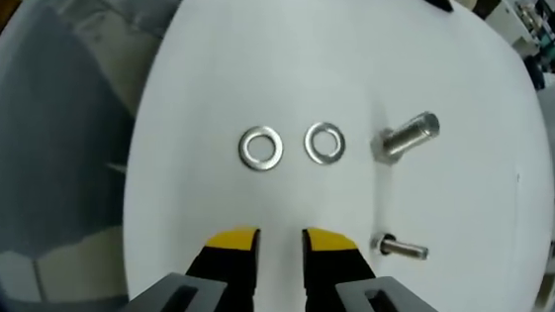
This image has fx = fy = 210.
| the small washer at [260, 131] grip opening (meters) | 0.035 |
